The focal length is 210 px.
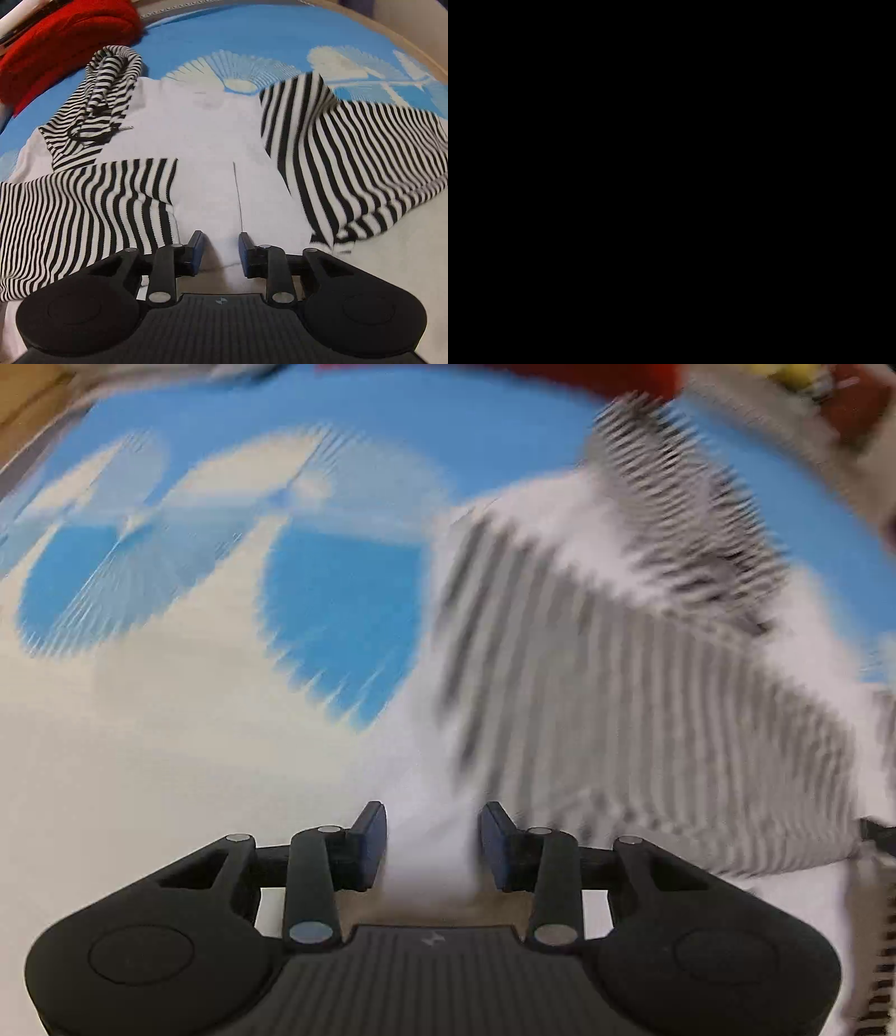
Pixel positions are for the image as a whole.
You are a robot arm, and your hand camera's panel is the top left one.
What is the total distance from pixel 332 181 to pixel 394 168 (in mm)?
84

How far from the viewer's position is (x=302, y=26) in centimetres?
36.3

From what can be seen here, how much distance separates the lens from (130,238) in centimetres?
17.6

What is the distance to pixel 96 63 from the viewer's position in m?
0.419

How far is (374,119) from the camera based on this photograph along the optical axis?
0.201 meters

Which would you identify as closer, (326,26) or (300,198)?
(300,198)

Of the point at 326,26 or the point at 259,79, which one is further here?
the point at 326,26

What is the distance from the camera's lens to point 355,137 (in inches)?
7.60

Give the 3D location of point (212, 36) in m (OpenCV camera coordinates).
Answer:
(-0.020, -0.331, 0.375)

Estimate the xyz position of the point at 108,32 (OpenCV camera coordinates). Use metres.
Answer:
(-0.346, -0.468, 0.437)

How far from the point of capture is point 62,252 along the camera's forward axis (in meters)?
0.180

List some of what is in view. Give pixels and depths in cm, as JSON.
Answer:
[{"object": "hood", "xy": [100, 98], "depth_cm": 31.2}, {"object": "blue-and-white cloth", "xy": [252, 31], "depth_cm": 36.3}]

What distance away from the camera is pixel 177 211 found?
0.602ft

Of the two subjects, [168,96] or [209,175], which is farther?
[168,96]

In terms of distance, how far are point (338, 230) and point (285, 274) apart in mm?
109

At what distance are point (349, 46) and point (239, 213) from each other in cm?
41.5

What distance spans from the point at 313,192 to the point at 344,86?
0.609ft

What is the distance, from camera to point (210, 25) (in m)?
0.424
